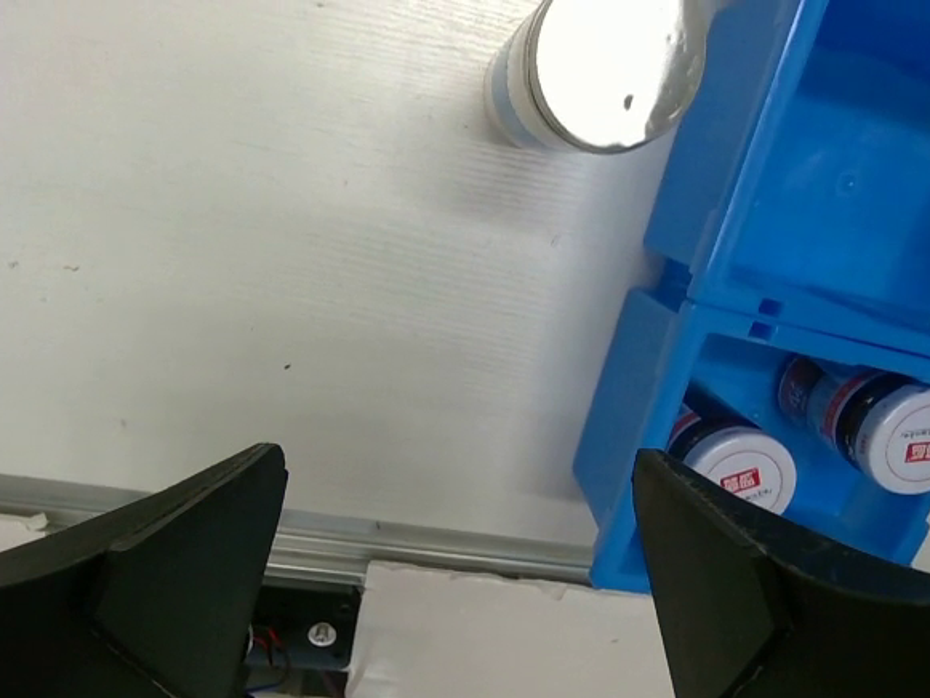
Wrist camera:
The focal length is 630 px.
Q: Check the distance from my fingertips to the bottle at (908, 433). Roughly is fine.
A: 29 centimeters
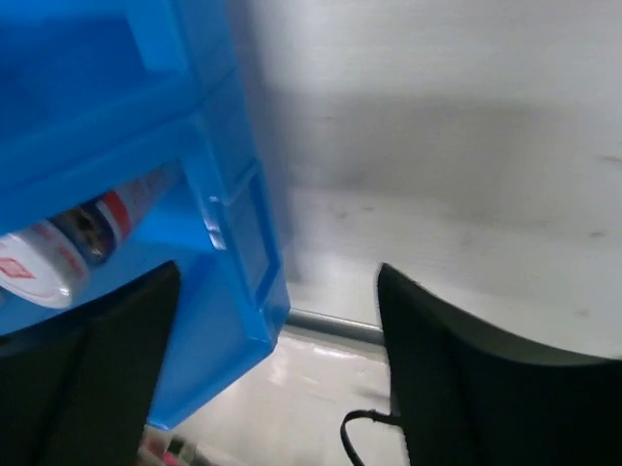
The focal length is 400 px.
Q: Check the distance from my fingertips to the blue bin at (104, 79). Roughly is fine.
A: 9 centimeters
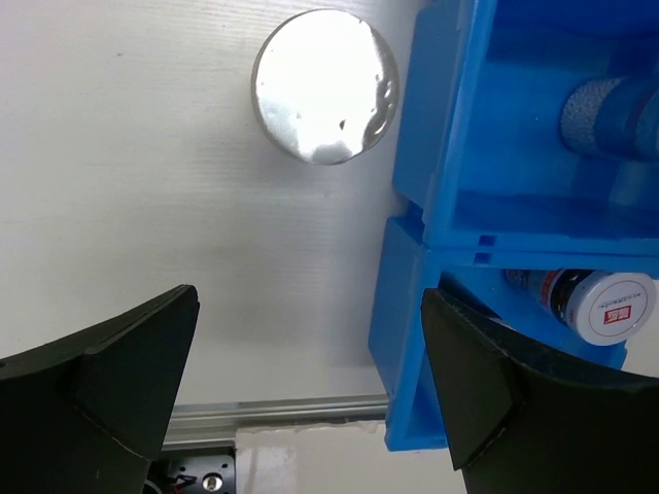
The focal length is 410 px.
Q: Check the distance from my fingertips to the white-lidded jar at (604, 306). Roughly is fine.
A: 24 centimeters
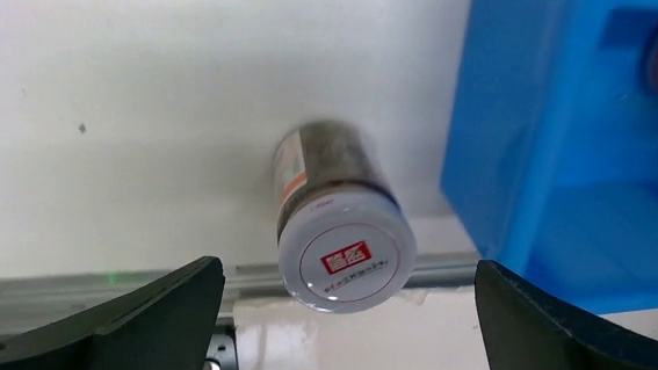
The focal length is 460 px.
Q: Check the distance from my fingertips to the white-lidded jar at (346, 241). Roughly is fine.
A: 4 centimeters
